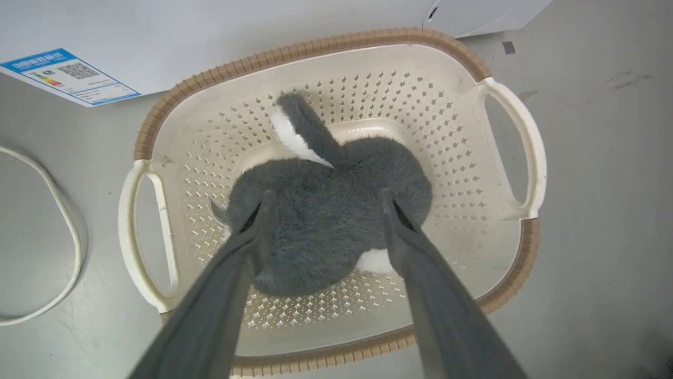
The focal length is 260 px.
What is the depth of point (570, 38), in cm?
37.3
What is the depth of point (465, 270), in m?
0.235
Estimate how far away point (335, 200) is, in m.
0.233
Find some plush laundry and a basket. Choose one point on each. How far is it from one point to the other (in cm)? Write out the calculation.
Plush laundry: at (332, 231), depth ≈ 22.9 cm
Basket: at (316, 48), depth ≈ 21.5 cm
Difference in the image plane ≈ 15.8 cm
Depth difference = 22.9 - 21.5 = 1.4 cm
Straight-line distance = √(difference in the image plane² + depth difference²) = √(15.8² + 1.4²) = 15.9 cm
